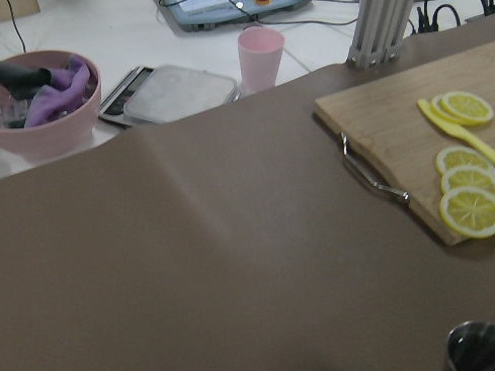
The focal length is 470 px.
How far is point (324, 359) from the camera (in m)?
0.39
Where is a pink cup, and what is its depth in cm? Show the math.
Pixel: (261, 43)
Edges: (240, 60), (279, 60)
Size in pixels = 279 - 240 = 39 px
Physical size ≈ 6.1 cm
Depth = focal length * physical size / size in pixels = 470 * 6.1 / 39 = 73.5 cm
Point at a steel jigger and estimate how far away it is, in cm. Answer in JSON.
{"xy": [482, 359], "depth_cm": 28.9}
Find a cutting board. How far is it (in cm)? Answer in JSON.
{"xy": [381, 119], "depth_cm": 54.6}
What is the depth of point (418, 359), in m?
0.39
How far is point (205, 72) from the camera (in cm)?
77.3
